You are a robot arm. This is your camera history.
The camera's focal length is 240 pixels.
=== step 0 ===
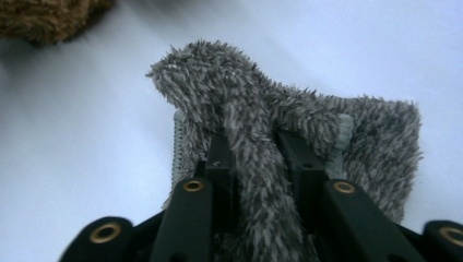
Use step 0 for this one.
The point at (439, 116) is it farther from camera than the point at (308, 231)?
yep

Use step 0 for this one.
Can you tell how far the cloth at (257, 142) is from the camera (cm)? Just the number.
8.1

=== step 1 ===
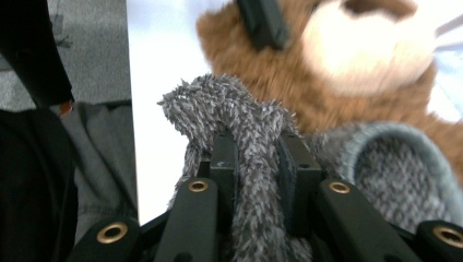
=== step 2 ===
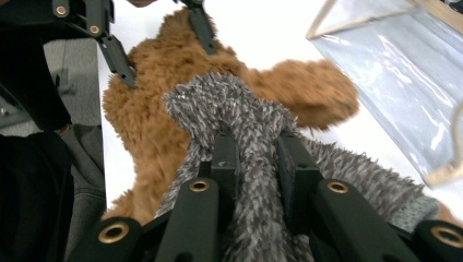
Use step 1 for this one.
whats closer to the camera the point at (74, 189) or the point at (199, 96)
point at (199, 96)

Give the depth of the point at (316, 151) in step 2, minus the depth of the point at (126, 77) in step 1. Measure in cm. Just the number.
-94.0

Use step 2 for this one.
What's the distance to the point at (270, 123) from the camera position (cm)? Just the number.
10.3

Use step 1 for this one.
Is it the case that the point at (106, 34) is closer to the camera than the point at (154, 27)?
nope

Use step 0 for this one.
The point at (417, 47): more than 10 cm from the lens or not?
yep

